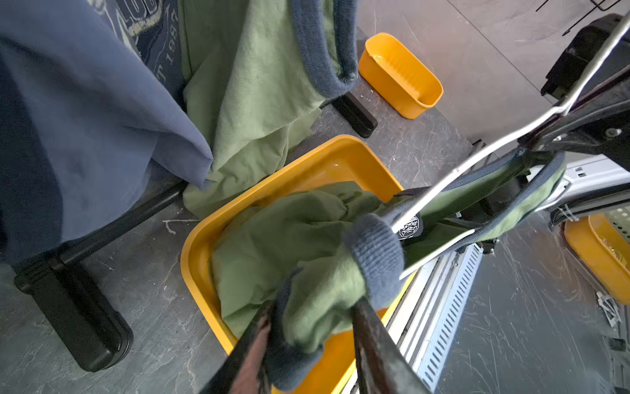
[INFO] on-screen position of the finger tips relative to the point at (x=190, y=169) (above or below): below
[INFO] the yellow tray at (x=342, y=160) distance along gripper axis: 36.6 cm
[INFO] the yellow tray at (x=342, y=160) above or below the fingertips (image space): above
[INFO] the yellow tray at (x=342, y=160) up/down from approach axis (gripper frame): down by 6.9 cm
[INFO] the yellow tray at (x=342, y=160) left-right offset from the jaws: right by 5.7 cm
